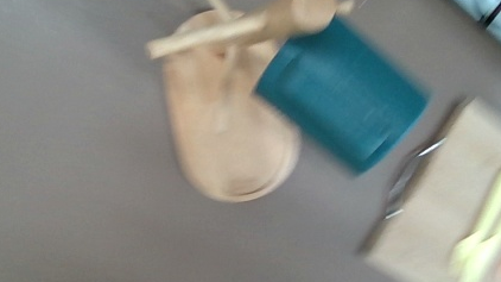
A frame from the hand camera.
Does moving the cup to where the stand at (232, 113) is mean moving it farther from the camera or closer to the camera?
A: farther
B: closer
A
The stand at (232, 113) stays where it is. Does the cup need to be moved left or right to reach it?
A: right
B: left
B
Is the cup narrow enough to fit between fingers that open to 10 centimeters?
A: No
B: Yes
B
